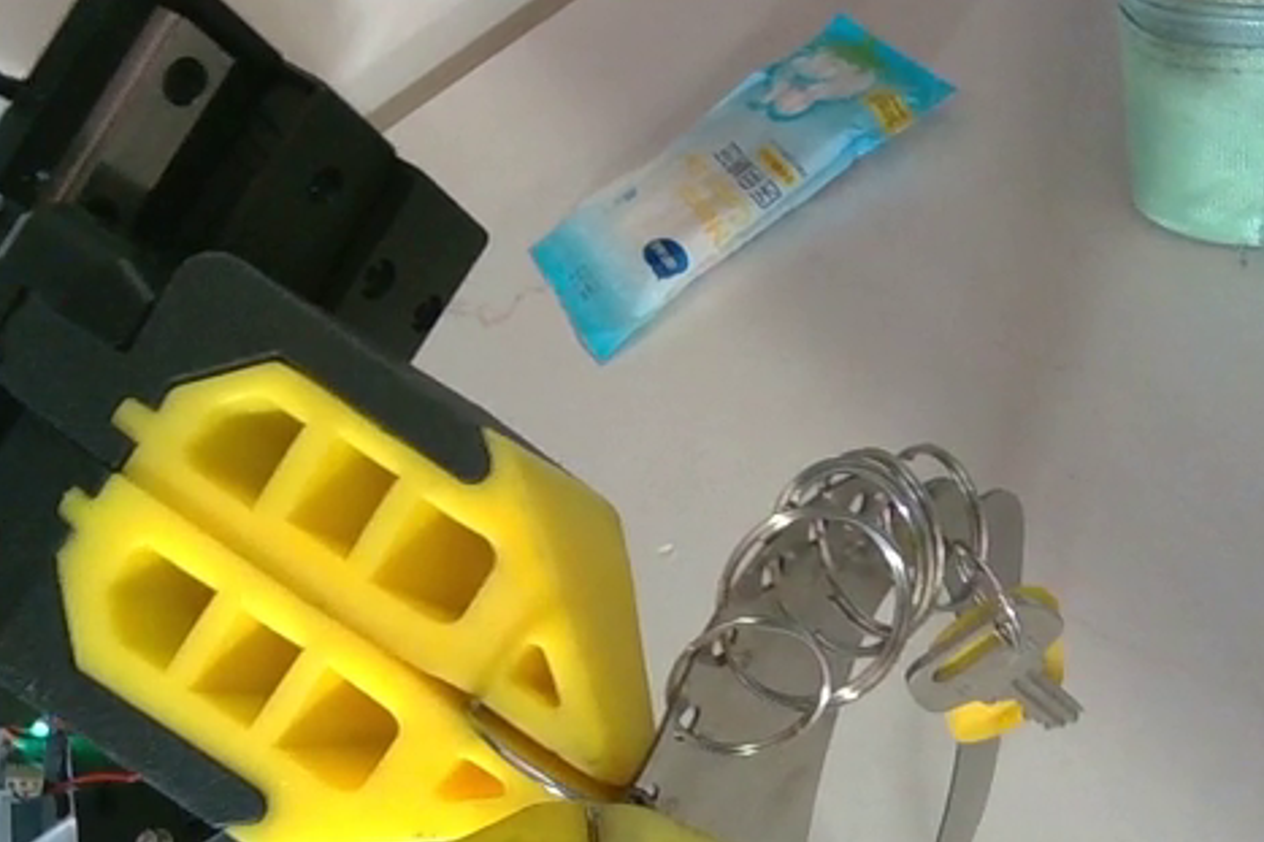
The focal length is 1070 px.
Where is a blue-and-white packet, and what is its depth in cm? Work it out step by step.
Position in the image: (807, 115)
Endpoints: (564, 304), (895, 51)
Size in the image = sqrt((895 - 564)^2 + (304 - 51)^2) = 417 px
Real size ≈ 17.3 cm
Distance = focal length * real size / size in the image = 1070 * 17.3 / 417 = 44.4 cm
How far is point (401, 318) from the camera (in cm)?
16.4
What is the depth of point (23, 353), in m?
0.115
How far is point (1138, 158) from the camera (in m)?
0.345
